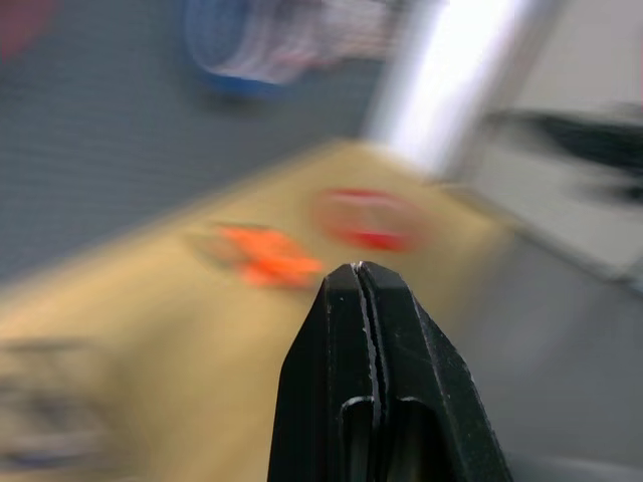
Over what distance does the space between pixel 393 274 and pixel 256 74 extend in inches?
12.52

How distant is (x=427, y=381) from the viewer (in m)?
0.061

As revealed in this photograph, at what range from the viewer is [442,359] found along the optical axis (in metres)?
0.067

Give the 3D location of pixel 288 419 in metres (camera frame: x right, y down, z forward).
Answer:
(-0.005, 0.028, 0.063)

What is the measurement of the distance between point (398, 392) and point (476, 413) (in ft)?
0.043

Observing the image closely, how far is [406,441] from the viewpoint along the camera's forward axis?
0.200 ft

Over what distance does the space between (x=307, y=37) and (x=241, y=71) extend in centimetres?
8.3

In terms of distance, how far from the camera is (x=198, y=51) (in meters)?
0.295

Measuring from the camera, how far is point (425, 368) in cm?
6.3

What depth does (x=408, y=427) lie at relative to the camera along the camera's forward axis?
6.0 centimetres

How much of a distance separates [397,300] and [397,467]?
0.028 meters

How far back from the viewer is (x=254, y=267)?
41.5 cm

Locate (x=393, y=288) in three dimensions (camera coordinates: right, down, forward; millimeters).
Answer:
(14, 9, 77)

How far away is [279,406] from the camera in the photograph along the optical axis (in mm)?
66

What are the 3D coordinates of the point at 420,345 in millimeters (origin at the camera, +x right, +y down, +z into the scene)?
(17, 17, 67)

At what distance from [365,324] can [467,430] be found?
2.3cm

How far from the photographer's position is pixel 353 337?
6.9 centimetres
